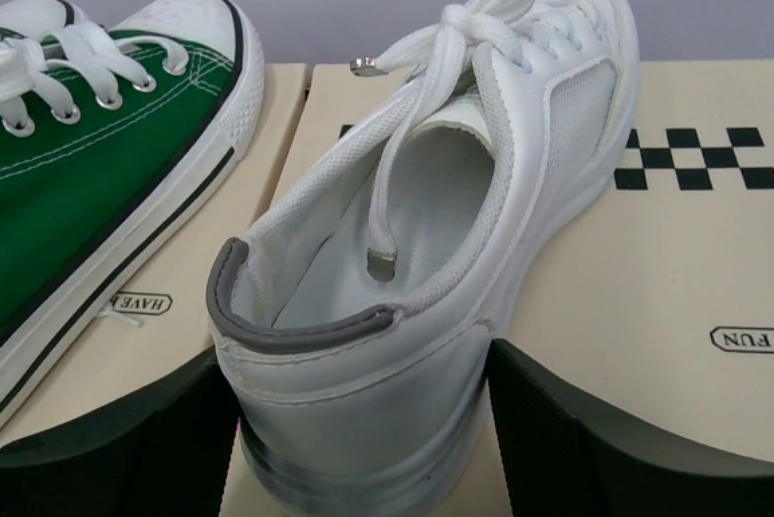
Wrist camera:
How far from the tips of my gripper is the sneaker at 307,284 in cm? 2.4 cm.
